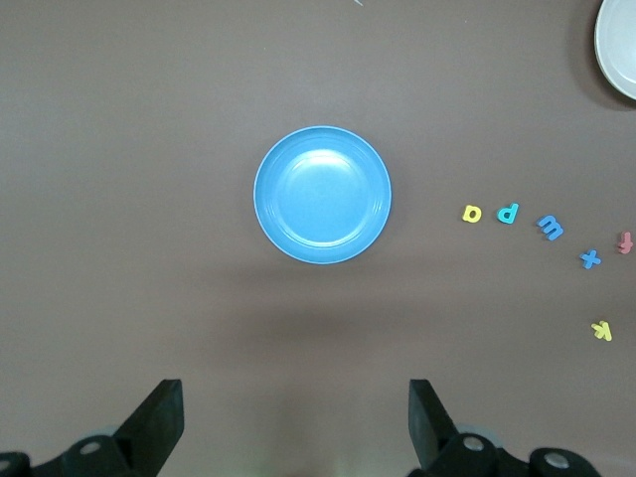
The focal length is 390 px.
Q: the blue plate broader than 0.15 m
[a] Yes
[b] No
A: a
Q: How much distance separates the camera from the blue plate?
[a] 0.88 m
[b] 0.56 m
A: b
